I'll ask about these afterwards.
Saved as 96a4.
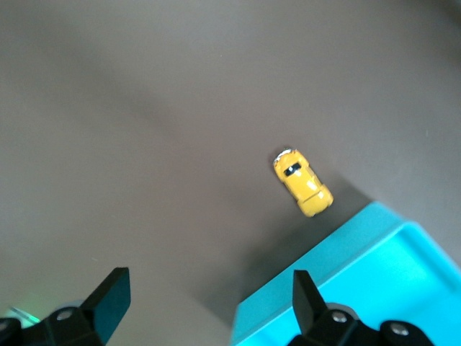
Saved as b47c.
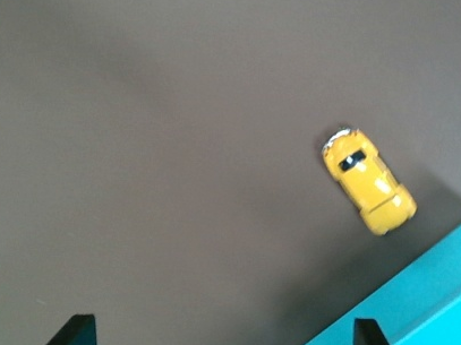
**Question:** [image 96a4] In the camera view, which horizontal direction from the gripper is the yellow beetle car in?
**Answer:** Right.

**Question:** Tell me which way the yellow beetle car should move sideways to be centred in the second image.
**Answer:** Left.

